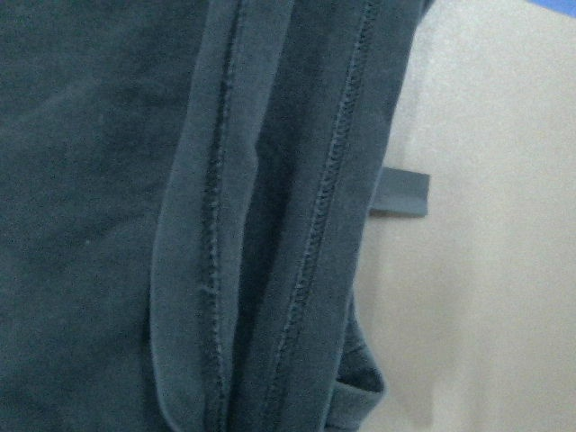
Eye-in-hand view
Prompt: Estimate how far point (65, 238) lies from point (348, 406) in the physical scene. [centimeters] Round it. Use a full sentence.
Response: distance from point (348, 406) to point (65, 238) is roughly 11 centimeters

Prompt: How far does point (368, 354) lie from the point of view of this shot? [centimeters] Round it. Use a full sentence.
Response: From the lens, point (368, 354) is about 15 centimeters away.

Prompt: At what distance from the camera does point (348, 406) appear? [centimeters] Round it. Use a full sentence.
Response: From the viewpoint of this photo, point (348, 406) is 14 centimeters away.

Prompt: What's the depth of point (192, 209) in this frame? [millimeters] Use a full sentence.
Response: The distance from the camera to point (192, 209) is 138 millimeters.

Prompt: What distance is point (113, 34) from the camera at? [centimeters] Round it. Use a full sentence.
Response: The range from the camera to point (113, 34) is 14 centimeters.

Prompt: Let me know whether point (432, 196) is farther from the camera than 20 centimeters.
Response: no

